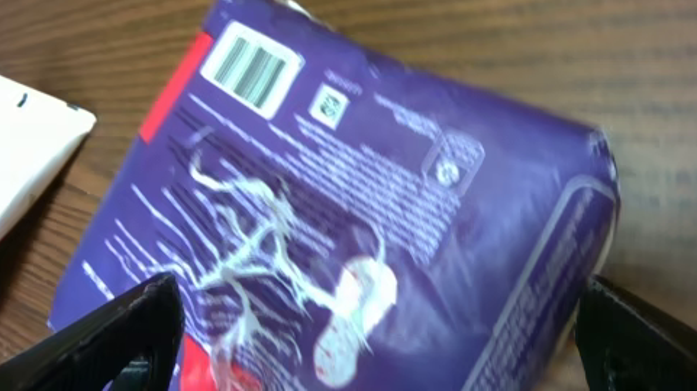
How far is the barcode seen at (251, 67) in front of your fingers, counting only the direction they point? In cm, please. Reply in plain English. Counting only the direction the gripper points, the barcode seen at (251, 67) is ahead of the jaw tips by 5.5 centimetres.
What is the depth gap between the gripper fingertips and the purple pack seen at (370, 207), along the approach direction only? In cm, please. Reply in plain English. Only counting the approach direction, the purple pack seen at (370, 207) is forward of the fingertip plane by 1.6 centimetres.
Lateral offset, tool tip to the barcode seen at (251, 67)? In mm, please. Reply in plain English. The side offset from the fingertips to the barcode seen at (251, 67) works out to 35 millimetres to the left.
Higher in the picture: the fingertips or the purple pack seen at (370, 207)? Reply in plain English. In the picture, the purple pack seen at (370, 207) appears higher than the fingertips.
